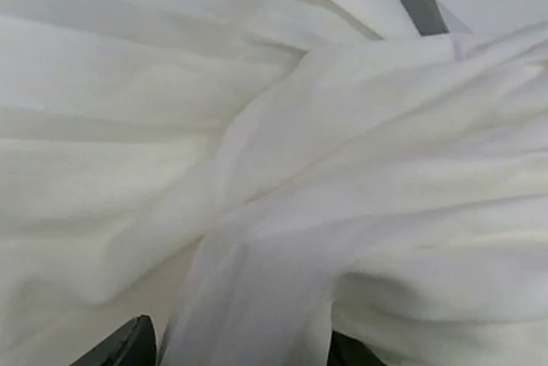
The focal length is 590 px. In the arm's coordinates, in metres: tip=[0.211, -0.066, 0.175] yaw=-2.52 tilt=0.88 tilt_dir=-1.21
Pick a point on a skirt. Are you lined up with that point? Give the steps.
Skirt: at (377, 168)
Spot straight below the gripper: (235, 331)
Error right in the picture ≈ 0.024 m
Error up in the picture ≈ 0.038 m
Picture right, in the arm's axes = (cos(yaw), sin(yaw)) = (cos(-2.52), sin(-2.52)) = (-0.813, -0.582)
Picture up, in the arm's axes = (-sin(yaw), cos(yaw)) = (0.582, -0.813)
Move = error right · picture right + error up · picture up = 0.024 · (-0.813, -0.582) + 0.038 · (0.582, -0.813) = (0.003, -0.045) m
New position = tip + move = (0.211, -0.066) + (0.003, -0.045) = (0.214, -0.111) m
Length of the move = √(0.003² + (-0.045)²) = 0.045 m
Lined up (within 0.02 m)? 0.045 ≥ 0.02, so no
